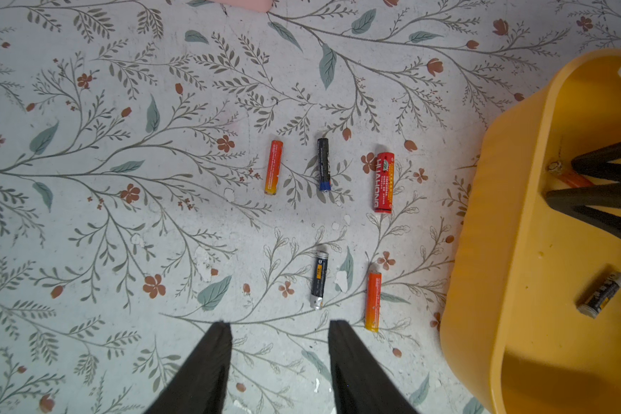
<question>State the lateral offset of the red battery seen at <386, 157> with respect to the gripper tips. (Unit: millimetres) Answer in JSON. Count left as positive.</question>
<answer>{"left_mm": -84}</answer>
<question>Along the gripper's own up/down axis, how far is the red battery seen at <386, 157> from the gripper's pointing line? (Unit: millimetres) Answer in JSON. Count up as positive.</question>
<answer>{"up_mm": 25}</answer>
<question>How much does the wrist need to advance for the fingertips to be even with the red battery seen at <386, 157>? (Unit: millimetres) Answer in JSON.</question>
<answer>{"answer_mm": 131}</answer>
